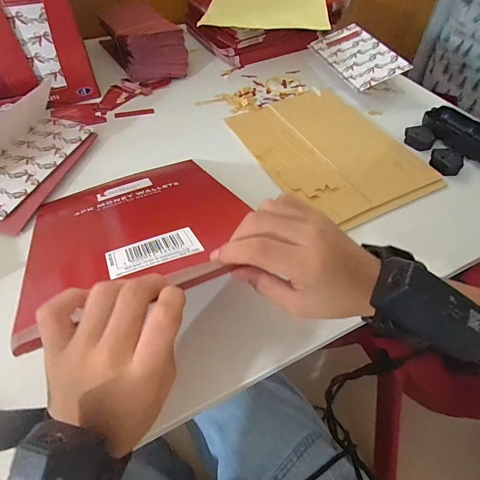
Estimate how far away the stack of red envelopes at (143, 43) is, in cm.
57.3
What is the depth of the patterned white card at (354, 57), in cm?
55.2
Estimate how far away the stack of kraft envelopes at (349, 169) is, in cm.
45.7
